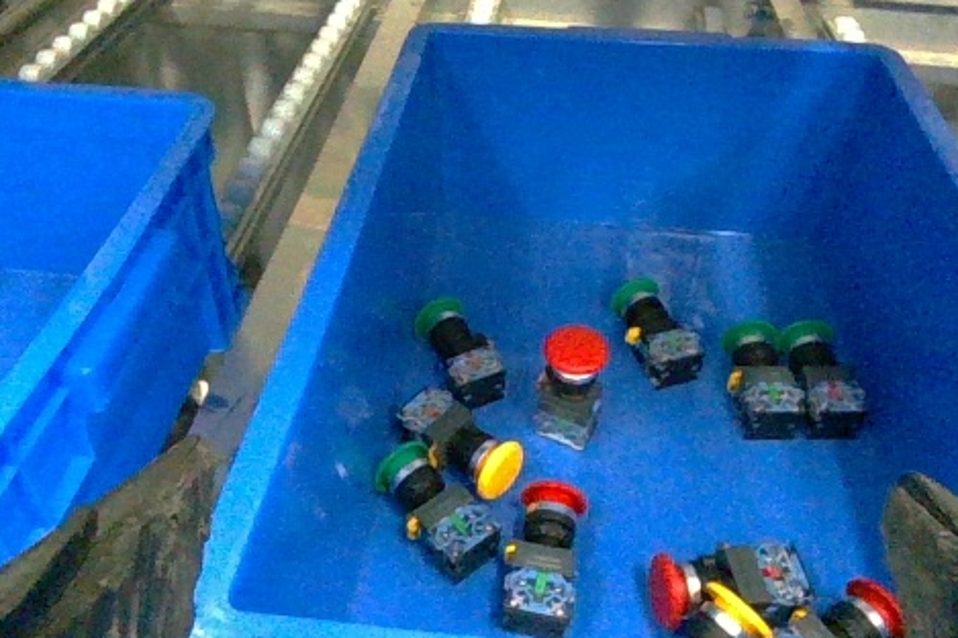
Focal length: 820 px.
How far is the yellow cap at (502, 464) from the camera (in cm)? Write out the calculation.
True span ≈ 3.8 cm
Edges: (475, 492), (522, 446)
Apparent span = √((522 − 475)² + (492 − 446)²) = 66 px
Depth = focal length × true span ÷ apparent span = 820 × 3.8 ÷ 66 = 47.2 cm
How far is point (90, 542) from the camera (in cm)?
8.0
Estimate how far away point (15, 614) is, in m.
0.068
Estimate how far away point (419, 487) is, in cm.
46.5
